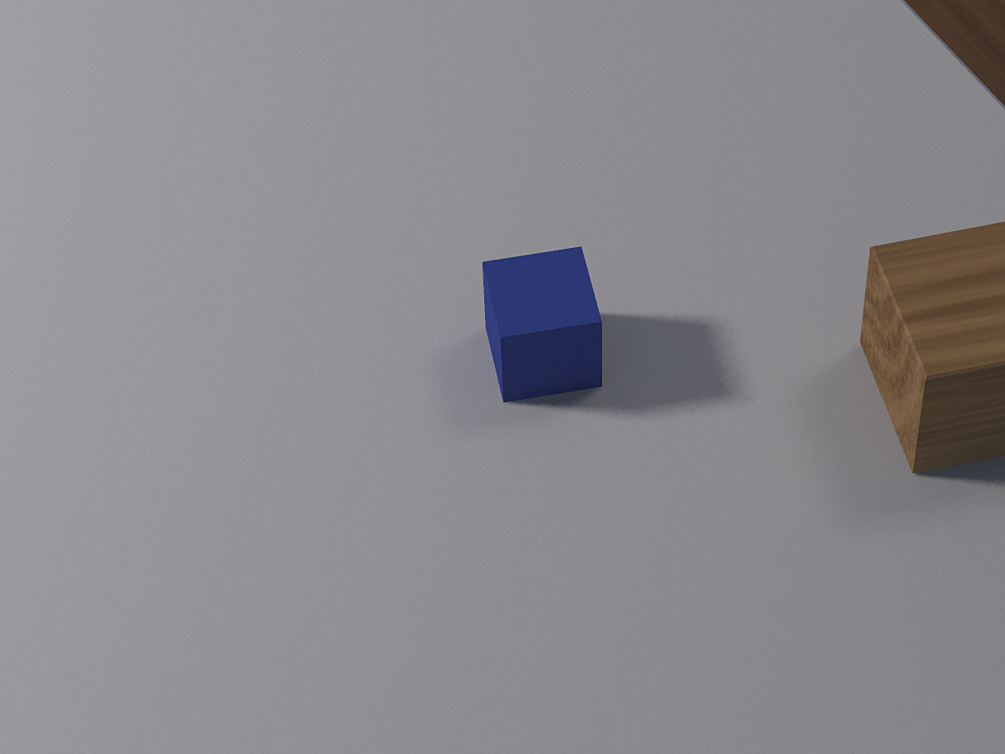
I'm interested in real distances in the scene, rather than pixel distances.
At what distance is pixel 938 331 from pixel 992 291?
1.5 centimetres

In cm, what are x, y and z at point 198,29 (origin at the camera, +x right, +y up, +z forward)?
(-6.9, 7.9, 64.3)

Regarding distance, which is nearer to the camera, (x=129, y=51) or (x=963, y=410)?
(x=963, y=410)

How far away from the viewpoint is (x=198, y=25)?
2.111 ft

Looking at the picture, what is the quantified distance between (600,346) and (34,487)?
0.12 meters

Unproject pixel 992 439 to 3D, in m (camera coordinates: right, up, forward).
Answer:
(0.096, -0.012, 0.553)

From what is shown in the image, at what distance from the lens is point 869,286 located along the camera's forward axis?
561 millimetres

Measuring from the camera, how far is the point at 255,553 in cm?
54.9

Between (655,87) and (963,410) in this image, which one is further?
(655,87)

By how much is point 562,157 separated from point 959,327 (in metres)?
0.11

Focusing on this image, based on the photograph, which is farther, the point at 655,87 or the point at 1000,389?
the point at 655,87

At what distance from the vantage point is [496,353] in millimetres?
569

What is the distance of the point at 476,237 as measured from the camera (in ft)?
1.97

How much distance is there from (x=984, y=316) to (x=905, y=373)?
0.02 metres

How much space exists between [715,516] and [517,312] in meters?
0.06

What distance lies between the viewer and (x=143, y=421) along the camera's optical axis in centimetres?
57.1

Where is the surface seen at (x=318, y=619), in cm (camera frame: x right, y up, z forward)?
(-3.5, -4.6, 53.9)

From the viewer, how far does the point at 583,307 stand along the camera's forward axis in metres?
0.56

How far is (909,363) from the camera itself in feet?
1.78

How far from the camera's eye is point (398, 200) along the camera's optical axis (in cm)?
60.7

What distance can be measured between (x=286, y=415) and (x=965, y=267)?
13.8 centimetres
